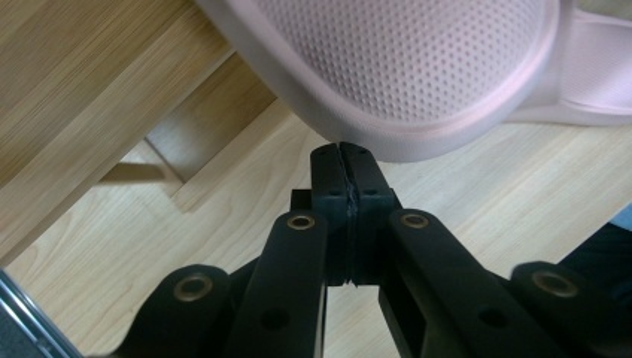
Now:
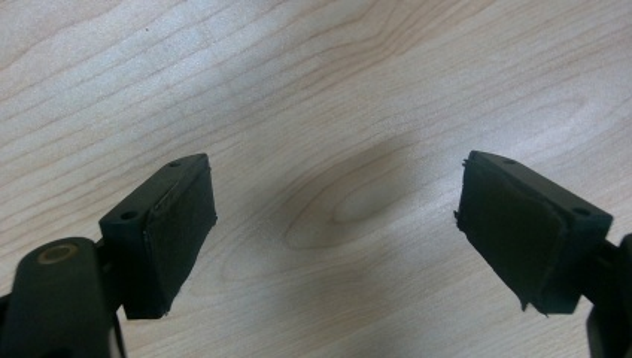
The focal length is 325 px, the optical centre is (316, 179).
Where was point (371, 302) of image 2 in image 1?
out of view
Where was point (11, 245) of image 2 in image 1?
out of view
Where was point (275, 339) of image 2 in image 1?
out of view
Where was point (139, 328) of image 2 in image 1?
out of view
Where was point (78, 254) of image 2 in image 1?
on the gripper
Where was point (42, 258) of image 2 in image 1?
on the gripper
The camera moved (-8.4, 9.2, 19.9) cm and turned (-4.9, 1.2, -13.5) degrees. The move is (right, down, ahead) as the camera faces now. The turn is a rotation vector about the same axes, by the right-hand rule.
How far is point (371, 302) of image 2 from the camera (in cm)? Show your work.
Same point in image 1: out of view, so can't triangulate
Depth ≈ 13.4 cm
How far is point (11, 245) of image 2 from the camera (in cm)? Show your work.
Same point in image 1: out of view, so can't triangulate
Depth ≈ 13.3 cm
